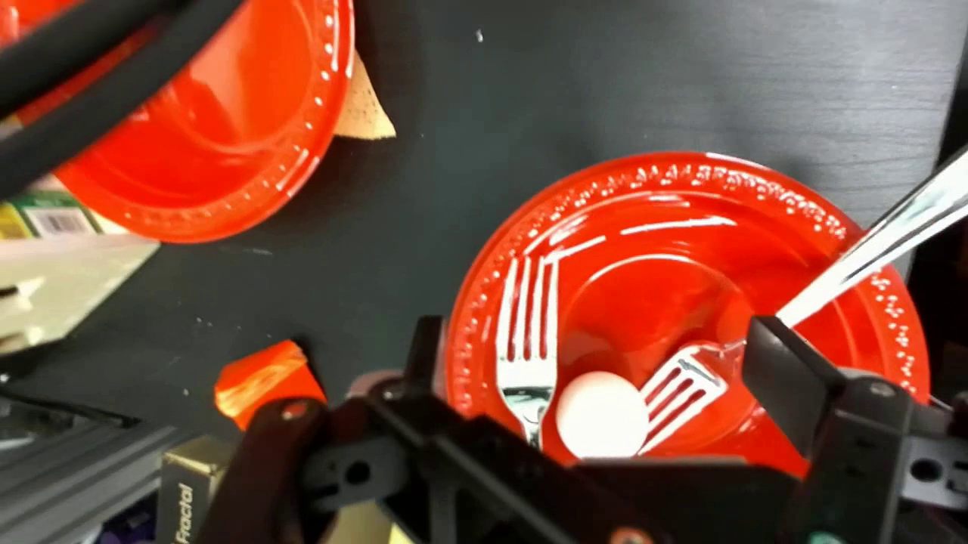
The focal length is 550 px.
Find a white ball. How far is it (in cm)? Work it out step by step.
Pixel: (603, 413)
Edge pixels: (556, 415), (646, 413)
Span in the image = √((646 - 556)² + (415 - 413)²) = 90 px
True span ≈ 3.9 cm
Distance from the camera = focal length · true span / span in the image = 550 · 3.9 / 90 = 23.8 cm
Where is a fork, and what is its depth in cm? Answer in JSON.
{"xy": [840, 277], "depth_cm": 17.7}
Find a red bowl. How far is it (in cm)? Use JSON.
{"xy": [651, 303], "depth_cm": 25.1}
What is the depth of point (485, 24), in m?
0.26
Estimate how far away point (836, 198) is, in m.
0.24
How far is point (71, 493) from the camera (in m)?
0.35
